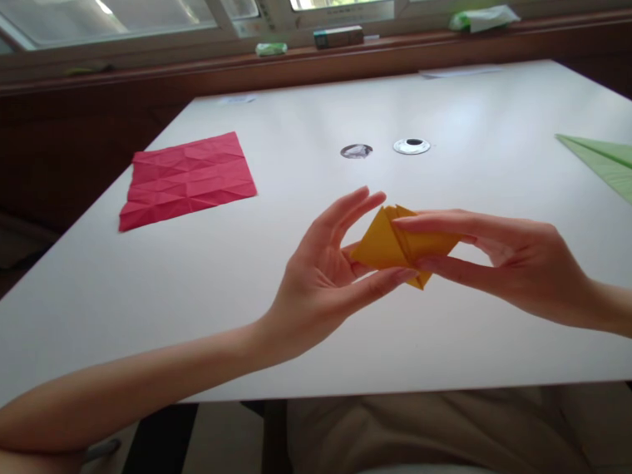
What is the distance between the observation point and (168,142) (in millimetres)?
687

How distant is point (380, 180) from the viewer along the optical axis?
3.774 feet

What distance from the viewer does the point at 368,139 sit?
3.229 ft

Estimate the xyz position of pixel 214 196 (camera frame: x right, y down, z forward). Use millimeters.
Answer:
(-158, -86, 456)

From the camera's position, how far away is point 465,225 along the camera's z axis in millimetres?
131

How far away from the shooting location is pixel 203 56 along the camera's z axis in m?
0.748

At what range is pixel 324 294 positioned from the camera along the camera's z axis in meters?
0.157

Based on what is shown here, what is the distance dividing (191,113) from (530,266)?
0.885 metres

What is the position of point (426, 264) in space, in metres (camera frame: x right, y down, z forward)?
(0.066, 0.022, 0.148)

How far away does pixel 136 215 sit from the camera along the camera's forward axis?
0.469 m

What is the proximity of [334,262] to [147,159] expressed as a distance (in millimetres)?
567

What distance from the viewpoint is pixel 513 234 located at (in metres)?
0.122

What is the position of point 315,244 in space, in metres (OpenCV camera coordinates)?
(0.001, 0.006, 0.169)

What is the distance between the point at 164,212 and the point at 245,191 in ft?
0.420

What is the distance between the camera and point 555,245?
0.116 metres

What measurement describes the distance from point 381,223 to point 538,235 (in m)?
0.083
